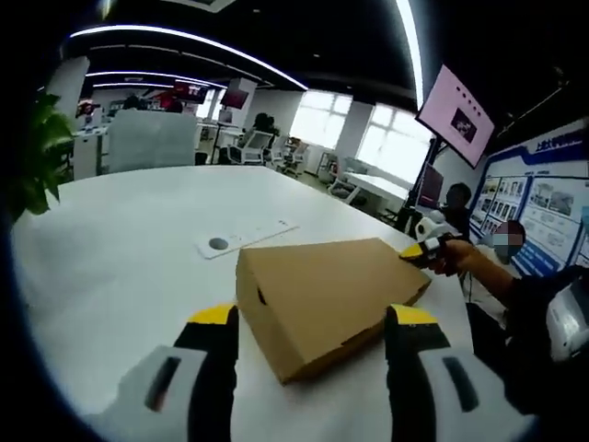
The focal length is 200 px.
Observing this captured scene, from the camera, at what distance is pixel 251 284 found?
19.7cm

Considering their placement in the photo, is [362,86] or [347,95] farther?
[347,95]

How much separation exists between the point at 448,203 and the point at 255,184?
2.184 meters

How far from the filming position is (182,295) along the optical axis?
0.222 meters

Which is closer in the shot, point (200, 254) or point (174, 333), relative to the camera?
point (174, 333)

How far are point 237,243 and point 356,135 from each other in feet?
16.874

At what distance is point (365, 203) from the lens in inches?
106.77

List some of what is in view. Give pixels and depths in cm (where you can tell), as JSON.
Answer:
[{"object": "closed brown cardboard shoe box", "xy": [323, 284], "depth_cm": 21.4}, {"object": "white table", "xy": [121, 240]}, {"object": "green plant", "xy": [41, 153]}]

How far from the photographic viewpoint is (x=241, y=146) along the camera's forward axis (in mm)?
2670

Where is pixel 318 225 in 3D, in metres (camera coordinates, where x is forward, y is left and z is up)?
(0.601, -0.034, -0.006)

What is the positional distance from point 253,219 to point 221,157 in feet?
9.164

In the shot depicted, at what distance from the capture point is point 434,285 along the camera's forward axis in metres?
0.476

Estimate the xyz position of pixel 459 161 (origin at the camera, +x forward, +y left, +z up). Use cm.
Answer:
(354.0, -374.4, 151.6)

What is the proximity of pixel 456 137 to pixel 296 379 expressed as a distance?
113.4cm

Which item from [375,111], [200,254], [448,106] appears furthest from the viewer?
[375,111]

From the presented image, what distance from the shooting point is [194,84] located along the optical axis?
212.9 cm

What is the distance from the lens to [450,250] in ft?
1.106

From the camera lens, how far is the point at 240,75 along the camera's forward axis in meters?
4.395
